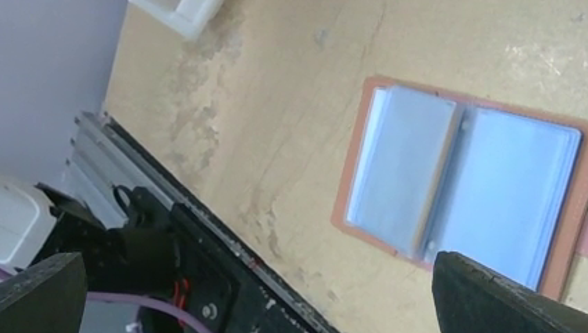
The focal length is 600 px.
Calculate the distance from pixel (121, 250) to pixel (107, 119). Use millimetres. Use a full sentence.
Measured in 3D, the distance from pixel (121, 250) to pixel (107, 119) is 279 mm.
Pixel (426, 21) or pixel (267, 268): which one is nearer the camera? Use a full sentence.
Between pixel (426, 21) and pixel (267, 268), the one more in the foreground is pixel (426, 21).
Is pixel (161, 7) nearer to the point the photo was taken from than pixel (107, 119)? Answer yes or no.
yes
Could you estimate how far pixel (121, 250) is from the camera? Use millimetres. Use a full sentence.
The camera is separated from pixel (121, 250) by 504 mm.
